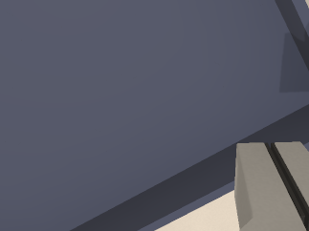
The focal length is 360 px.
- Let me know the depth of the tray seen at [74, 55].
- Roughly 15.0 centimetres
